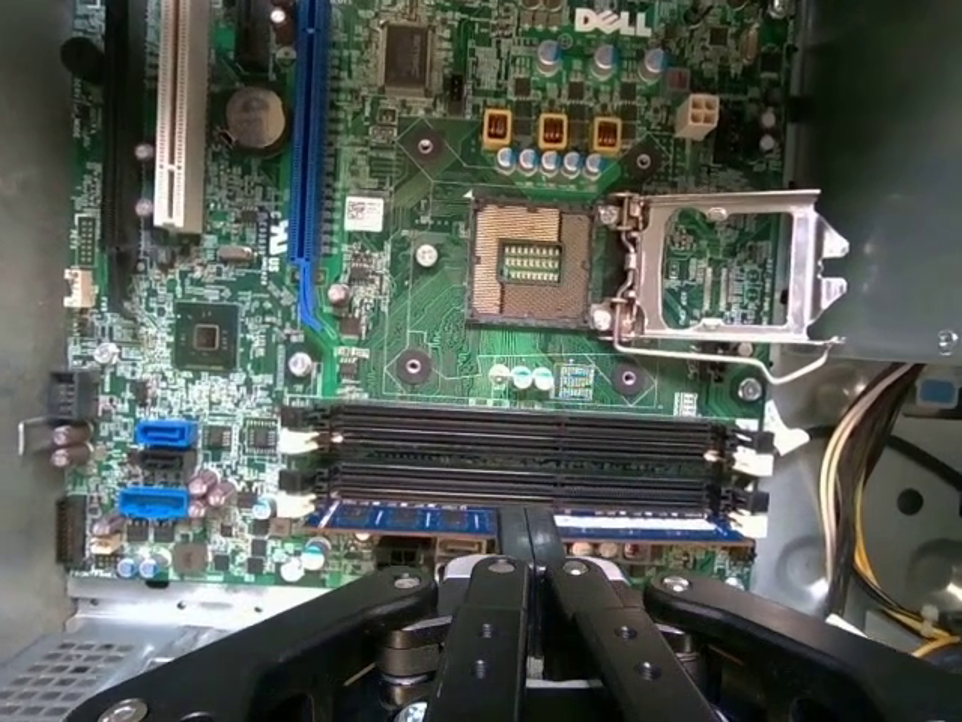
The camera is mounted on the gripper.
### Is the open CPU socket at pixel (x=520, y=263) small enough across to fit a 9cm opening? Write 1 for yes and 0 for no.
1

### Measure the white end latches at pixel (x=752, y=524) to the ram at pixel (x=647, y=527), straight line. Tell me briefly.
Around 3.8cm.

